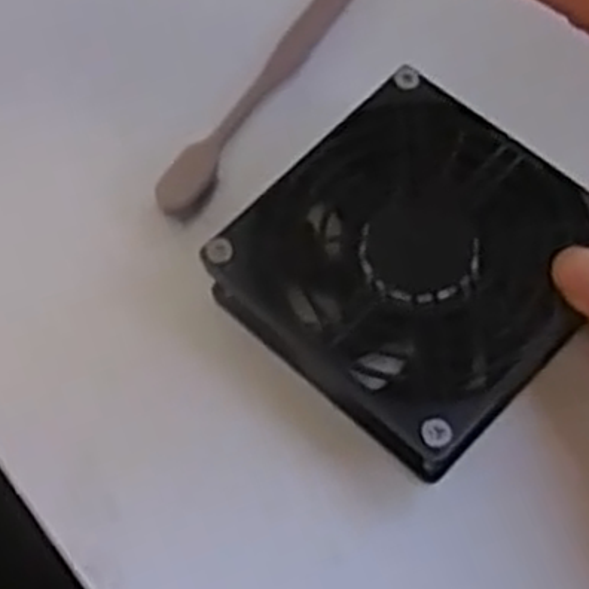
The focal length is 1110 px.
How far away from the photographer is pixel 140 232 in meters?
0.361

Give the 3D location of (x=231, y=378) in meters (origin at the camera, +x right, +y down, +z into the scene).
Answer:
(-0.019, 0.026, 0.341)

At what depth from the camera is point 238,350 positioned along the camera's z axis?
344mm

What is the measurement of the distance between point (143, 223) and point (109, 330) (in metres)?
0.037

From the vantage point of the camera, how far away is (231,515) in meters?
0.320

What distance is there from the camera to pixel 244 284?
32.4 cm

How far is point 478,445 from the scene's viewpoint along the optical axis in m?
0.325

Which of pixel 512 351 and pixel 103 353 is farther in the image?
pixel 103 353

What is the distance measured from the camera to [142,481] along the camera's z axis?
327 millimetres

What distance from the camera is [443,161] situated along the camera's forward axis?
33.7 centimetres

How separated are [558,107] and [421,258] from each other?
18.7 centimetres

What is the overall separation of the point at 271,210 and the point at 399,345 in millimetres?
57

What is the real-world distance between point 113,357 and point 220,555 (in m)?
0.072

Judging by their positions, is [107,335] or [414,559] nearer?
[414,559]

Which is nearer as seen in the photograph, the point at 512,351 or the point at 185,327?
the point at 512,351

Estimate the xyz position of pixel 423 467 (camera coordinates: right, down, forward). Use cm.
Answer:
(3.7, 5.0, 32.0)

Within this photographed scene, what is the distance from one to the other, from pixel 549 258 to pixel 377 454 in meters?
0.075

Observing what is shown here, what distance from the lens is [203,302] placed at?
35.1 cm

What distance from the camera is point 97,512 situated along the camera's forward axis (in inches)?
12.70

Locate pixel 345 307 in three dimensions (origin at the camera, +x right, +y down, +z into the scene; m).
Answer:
(0.015, 0.004, 0.317)
